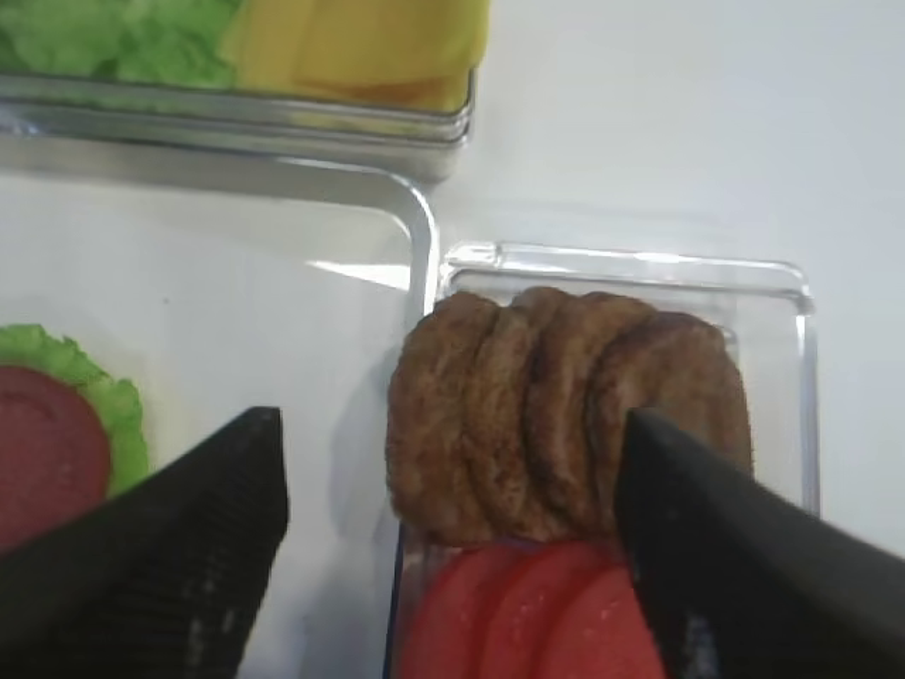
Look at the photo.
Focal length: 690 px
the tomato slice located at (598, 637) separation from fingertips (mm)	154
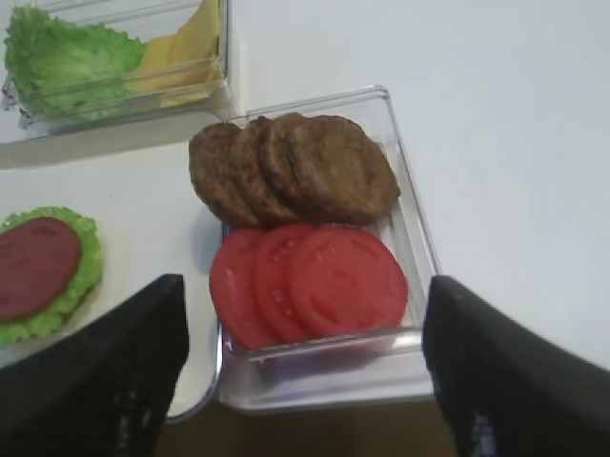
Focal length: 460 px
the edge-up patty located at (341, 170) separation from fingertips (mm)	215
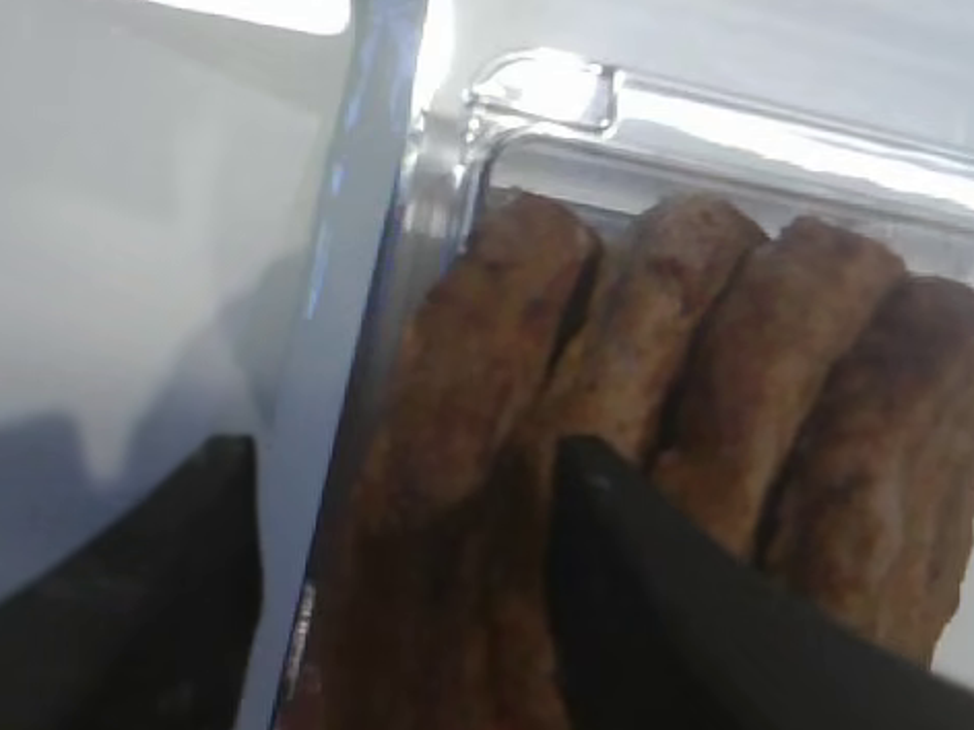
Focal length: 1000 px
the edge-on meat patty located at (803, 295) separation from fingertips (mm)	65
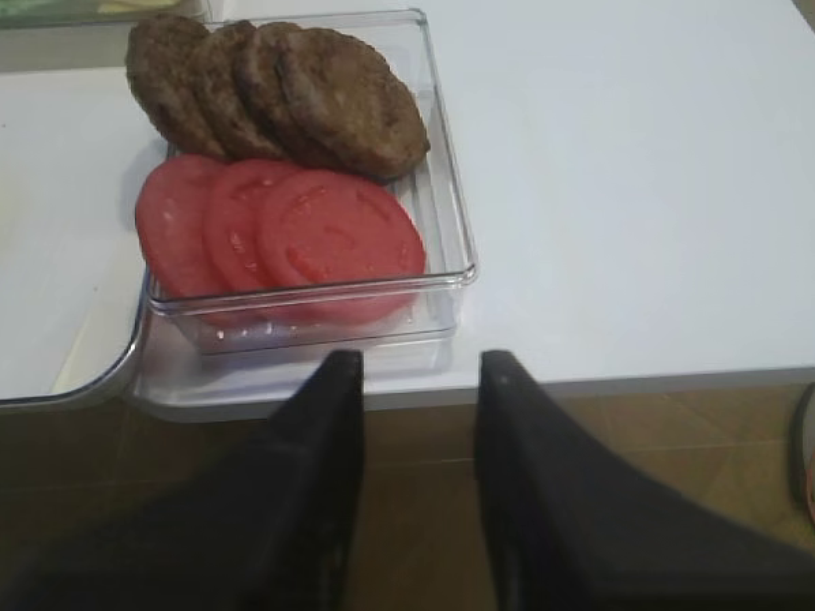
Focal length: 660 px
the edge-up patty located at (258, 78) separation from fingertips (mm)	243
